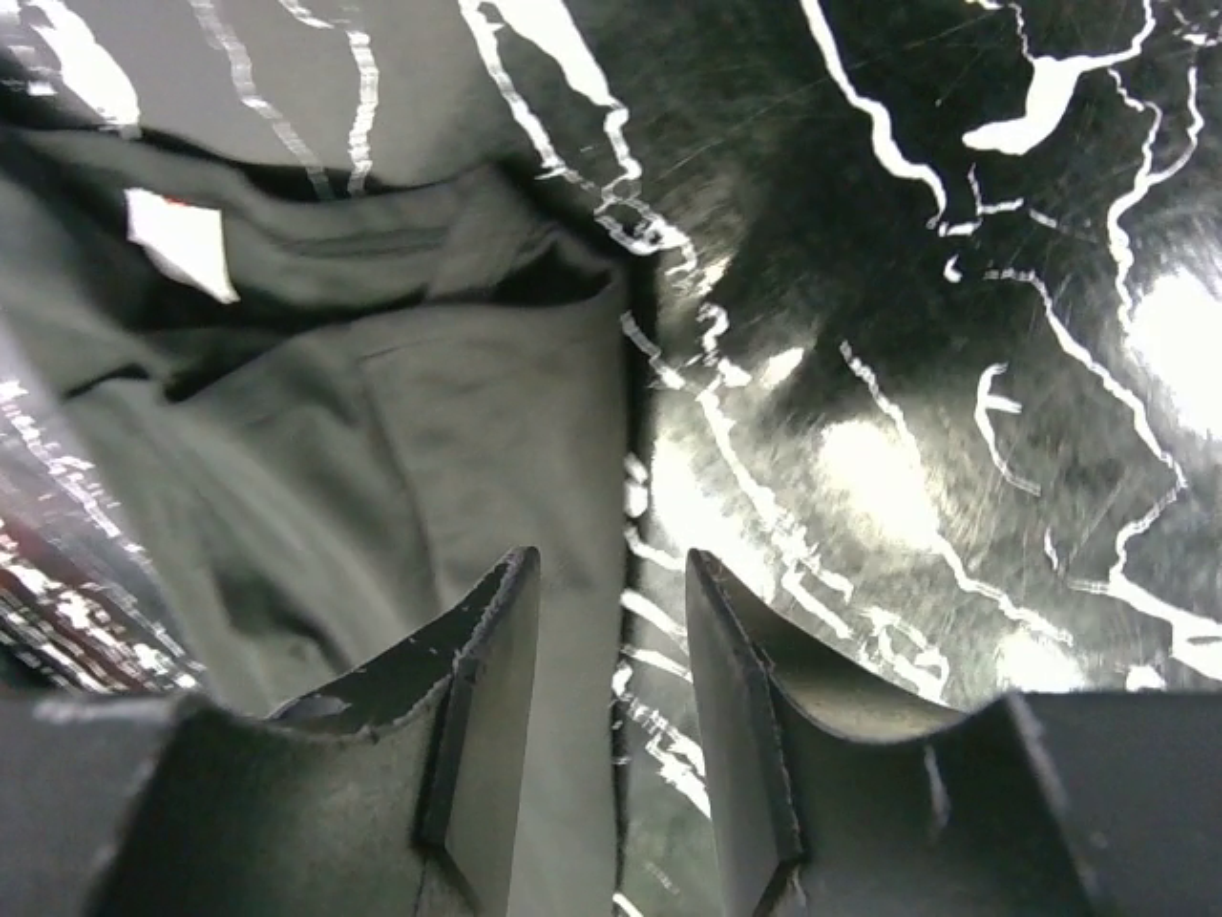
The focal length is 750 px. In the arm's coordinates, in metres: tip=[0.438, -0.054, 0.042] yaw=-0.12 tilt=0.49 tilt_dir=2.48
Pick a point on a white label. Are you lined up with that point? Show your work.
White label: at (180, 237)
Where the gripper would land: (673, 470)
Error right in the picture ≈ -0.139 m
Error up in the picture ≈ 0.039 m
Picture right, in the arm's axes = (cos(yaw), sin(yaw)) = (cos(-0.12), sin(-0.12)) = (0.993, -0.120)
Picture up, in the arm's axes = (-sin(yaw), cos(yaw)) = (0.120, 0.993)
Move = error right * picture right + error up * picture up = -0.139 * (0.993, -0.120) + 0.039 * (0.120, 0.993) = (-0.133, 0.055) m
Target = tip + move = (0.438, -0.054) + (-0.133, 0.055) = (0.305, 0.001) m
Length of the move = sqrt((-0.133)^2 + 0.055^2) = 0.144 m
Lined up (within 0.02 m)? 0.144 >= 0.02, so no
